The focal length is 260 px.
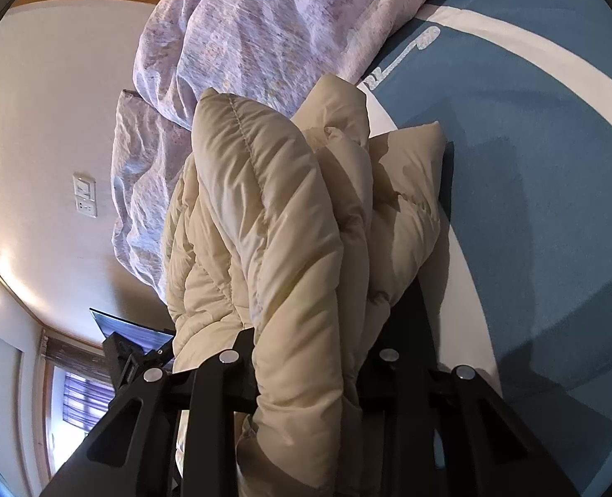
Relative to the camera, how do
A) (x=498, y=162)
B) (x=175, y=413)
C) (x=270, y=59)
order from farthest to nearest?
(x=270, y=59) → (x=498, y=162) → (x=175, y=413)

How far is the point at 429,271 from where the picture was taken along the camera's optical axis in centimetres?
11.8

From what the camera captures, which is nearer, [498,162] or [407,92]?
[498,162]

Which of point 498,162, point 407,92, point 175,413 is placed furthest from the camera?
point 407,92

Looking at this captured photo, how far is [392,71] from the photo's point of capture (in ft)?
0.618

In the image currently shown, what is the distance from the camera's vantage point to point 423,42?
0.156 metres

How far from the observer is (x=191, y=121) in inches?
12.73

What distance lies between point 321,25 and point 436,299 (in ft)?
0.882

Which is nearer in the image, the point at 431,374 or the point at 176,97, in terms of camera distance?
the point at 431,374

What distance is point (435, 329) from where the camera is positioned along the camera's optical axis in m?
0.105

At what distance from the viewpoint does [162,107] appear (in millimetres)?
308

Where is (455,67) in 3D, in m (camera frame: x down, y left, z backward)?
(-0.126, -0.105, -0.123)

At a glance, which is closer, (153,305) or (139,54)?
(139,54)

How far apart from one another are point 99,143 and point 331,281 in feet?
2.250

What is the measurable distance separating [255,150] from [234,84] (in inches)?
10.04

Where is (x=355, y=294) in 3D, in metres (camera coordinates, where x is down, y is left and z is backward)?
(0.015, -0.016, -0.083)

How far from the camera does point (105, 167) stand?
1.646 feet

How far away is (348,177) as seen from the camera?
0.095m

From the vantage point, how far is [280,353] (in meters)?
0.069

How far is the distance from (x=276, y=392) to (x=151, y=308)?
1383 mm

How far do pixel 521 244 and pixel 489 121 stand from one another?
2.81 inches

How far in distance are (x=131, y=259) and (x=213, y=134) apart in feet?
2.537

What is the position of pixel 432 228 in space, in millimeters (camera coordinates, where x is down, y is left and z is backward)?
(-9, -56, -105)
